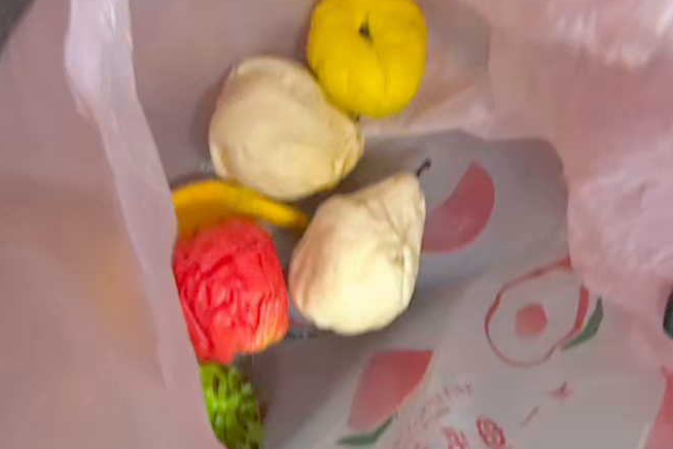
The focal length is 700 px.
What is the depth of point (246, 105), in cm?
36.5
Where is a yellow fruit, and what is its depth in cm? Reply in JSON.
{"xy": [366, 27], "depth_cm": 39.5}
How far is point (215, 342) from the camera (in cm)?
35.0
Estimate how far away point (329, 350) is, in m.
0.403
